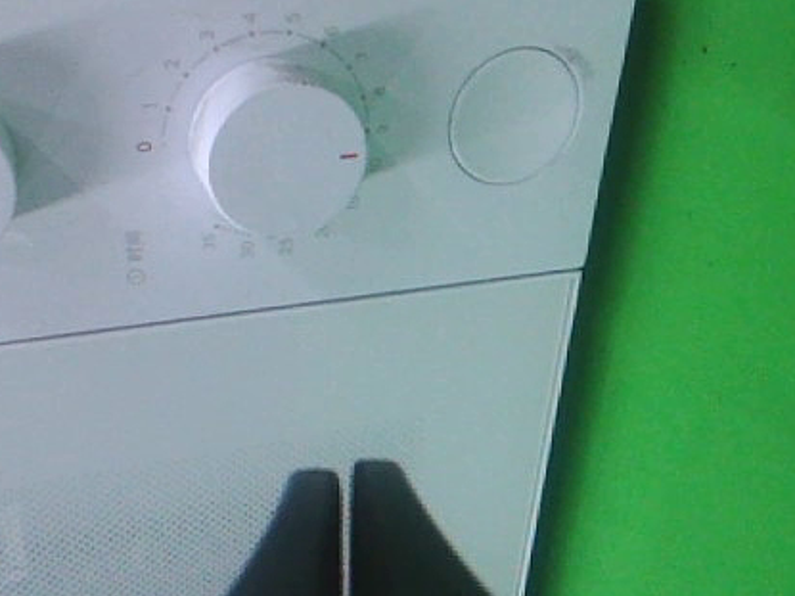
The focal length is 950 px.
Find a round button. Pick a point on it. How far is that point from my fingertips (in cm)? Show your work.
Where the fingertips would meet: at (327, 534), depth ≈ 12.0 cm
Round button: at (518, 104), depth ≈ 22.9 cm
Forward = object depth − fingertip depth = 22.9 − 12.0 = 10.9 cm
Right of the fingertips ≈ 4.6 cm
Down from the fingertips ≈ -7.5 cm
Total distance = √(forward² + right² + down²) = √(10.9² + 4.6² + (-7.5)²) = 14.0 cm
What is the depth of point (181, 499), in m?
0.261
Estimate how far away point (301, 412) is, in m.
0.257
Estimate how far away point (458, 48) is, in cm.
21.8
